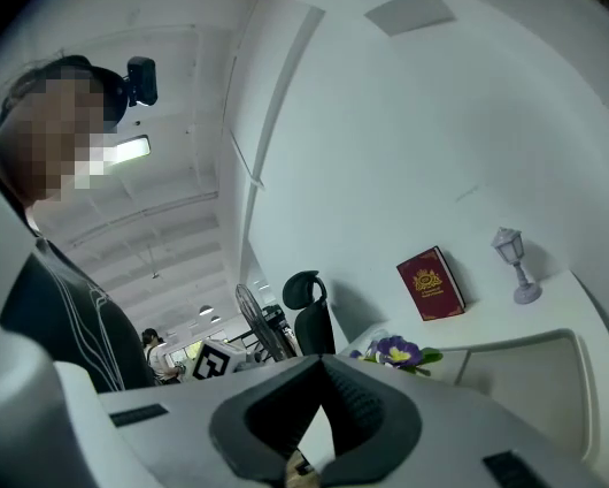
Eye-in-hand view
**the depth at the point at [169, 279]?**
Judging by eye, the point at [169, 279] is 3.9 m from the camera.

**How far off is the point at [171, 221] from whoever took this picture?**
The camera's distance to the point at [171, 221] comes out to 3.1 m.

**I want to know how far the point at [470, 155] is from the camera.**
In this image, the depth of the point at [470, 155] is roughly 0.3 m.

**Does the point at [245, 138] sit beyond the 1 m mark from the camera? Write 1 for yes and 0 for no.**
1

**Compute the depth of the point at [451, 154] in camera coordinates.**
Seen from the camera, the point at [451, 154] lies at a depth of 0.4 m.

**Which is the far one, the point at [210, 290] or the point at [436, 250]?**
Of the point at [210, 290] and the point at [436, 250], the more remote from the camera is the point at [210, 290].

